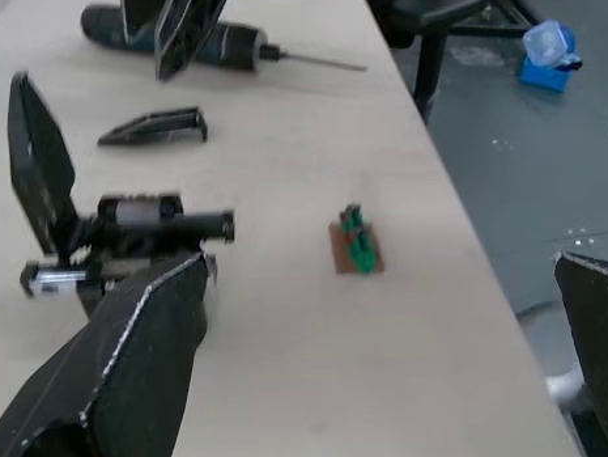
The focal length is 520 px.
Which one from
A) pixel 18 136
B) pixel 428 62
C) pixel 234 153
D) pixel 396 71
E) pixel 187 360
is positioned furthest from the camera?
pixel 428 62

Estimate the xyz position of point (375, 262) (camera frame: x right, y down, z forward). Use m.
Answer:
(0.042, 0.020, 0.299)

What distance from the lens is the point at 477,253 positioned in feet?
0.998

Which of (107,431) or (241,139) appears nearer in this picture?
(107,431)

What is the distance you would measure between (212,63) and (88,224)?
288mm

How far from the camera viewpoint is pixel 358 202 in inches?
13.29

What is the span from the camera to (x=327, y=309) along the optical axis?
10.78 inches

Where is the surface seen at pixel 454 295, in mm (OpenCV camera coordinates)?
(84, 37, 281)

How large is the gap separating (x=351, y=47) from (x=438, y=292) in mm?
309

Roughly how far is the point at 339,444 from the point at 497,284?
13.3cm

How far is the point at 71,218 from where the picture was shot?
0.684ft

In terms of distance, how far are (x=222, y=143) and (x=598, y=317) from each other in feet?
1.084

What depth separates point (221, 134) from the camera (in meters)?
0.391

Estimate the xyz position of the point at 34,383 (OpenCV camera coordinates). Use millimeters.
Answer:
(-34, 19, 66)

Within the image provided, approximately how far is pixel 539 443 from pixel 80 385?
22.0cm

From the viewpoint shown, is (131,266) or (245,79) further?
(245,79)

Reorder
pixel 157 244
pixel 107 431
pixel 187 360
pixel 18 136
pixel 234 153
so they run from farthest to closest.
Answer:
pixel 234 153 > pixel 157 244 > pixel 18 136 > pixel 187 360 > pixel 107 431

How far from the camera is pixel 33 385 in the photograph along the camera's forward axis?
0.065 metres

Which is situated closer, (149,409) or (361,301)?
(149,409)

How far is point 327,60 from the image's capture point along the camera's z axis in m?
0.482

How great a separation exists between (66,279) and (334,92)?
11.69 inches

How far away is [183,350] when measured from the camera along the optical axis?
0.290 ft

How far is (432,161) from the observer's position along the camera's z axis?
37.1 cm
